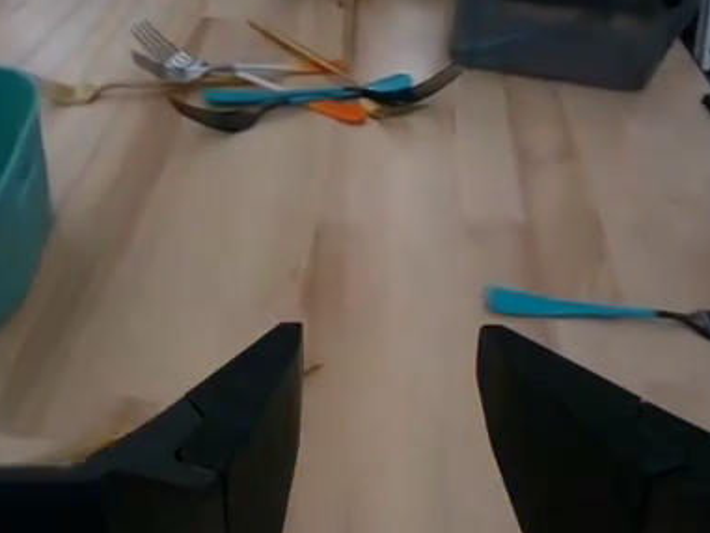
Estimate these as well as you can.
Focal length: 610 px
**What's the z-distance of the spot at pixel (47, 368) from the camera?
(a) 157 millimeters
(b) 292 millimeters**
(b)

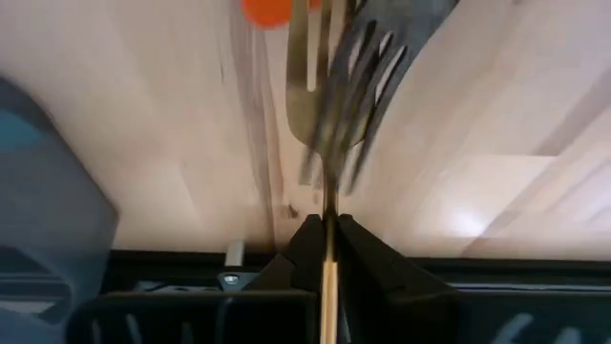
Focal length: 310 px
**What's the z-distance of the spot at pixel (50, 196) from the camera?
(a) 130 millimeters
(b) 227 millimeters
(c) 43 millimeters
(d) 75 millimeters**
(a)

